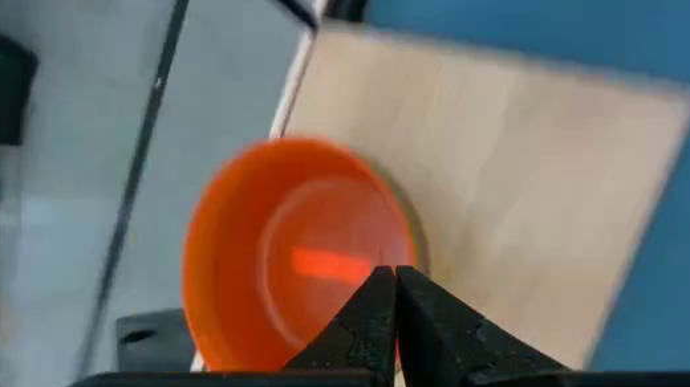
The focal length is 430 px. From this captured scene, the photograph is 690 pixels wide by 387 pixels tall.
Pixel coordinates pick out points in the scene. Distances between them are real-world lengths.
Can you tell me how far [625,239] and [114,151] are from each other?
5.420 feet

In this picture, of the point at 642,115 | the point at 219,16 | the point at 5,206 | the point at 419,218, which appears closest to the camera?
the point at 642,115

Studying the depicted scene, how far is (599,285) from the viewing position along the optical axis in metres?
0.182

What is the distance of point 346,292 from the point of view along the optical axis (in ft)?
0.789

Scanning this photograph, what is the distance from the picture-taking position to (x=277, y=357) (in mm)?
244

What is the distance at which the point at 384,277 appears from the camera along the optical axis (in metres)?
0.096

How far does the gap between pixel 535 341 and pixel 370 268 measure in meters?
0.089

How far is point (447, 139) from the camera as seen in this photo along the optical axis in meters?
0.222

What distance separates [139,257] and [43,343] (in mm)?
719

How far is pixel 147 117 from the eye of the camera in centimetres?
144.9

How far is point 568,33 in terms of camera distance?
0.796 ft

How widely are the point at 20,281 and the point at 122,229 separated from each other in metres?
0.733

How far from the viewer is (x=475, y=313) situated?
76 millimetres

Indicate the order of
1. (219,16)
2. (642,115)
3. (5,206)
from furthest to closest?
(5,206) → (219,16) → (642,115)

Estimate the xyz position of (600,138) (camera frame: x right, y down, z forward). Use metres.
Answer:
(0.112, -0.024, 0.187)

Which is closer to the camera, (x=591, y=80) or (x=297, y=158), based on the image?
(x=591, y=80)

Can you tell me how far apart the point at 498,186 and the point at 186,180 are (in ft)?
4.123

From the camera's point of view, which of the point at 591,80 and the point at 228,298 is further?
the point at 228,298

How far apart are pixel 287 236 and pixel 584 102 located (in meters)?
0.174

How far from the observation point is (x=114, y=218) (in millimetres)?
1507

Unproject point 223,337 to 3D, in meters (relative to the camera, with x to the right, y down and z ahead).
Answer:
(-0.068, 0.081, 0.239)

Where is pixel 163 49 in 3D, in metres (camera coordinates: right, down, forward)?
(-0.595, -0.472, 1.437)

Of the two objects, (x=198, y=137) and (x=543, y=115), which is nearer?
(x=543, y=115)
